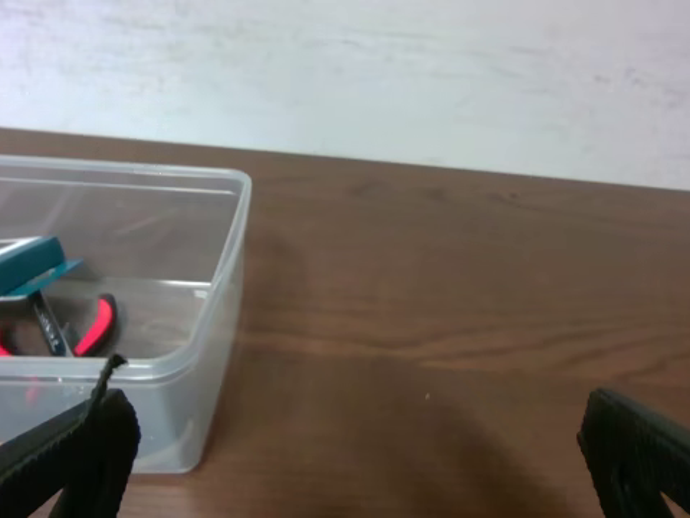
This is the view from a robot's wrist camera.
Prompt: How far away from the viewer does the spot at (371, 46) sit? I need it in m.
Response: 0.509 meters

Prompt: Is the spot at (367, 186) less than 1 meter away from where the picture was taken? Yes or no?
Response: yes

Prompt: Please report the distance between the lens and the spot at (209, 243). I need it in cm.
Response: 36.1 centimeters

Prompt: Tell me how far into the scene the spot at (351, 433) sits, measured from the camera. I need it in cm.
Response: 28.2 centimeters

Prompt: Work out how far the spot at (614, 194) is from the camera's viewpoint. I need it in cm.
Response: 58.7 centimeters

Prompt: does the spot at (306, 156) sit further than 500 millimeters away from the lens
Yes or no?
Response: yes

